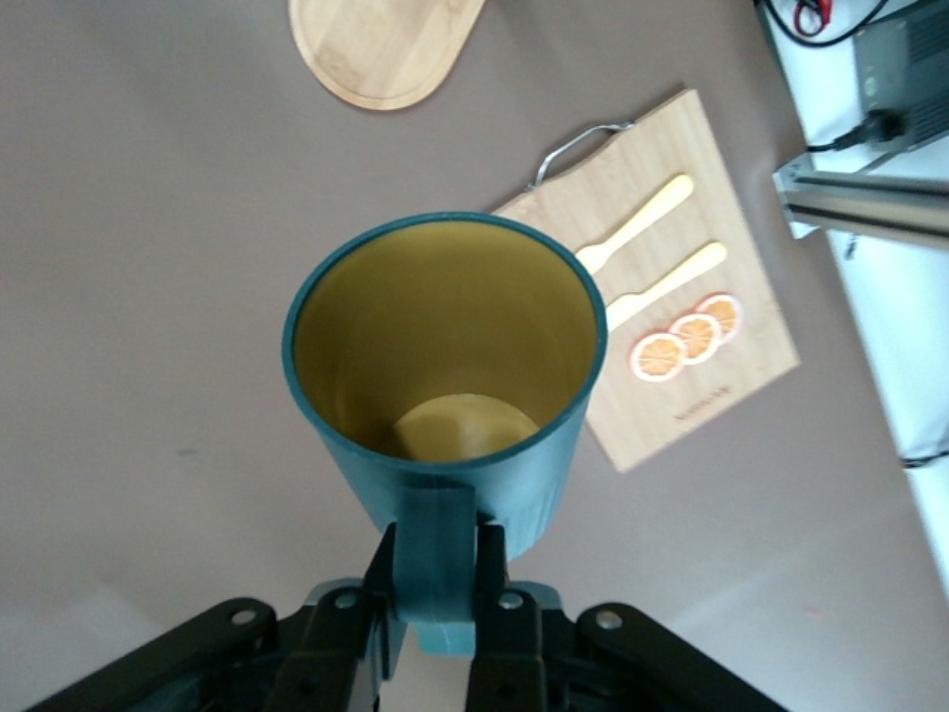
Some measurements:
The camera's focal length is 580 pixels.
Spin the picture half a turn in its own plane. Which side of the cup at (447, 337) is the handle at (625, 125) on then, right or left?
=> left
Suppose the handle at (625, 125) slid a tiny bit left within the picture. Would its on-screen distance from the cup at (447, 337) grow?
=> no
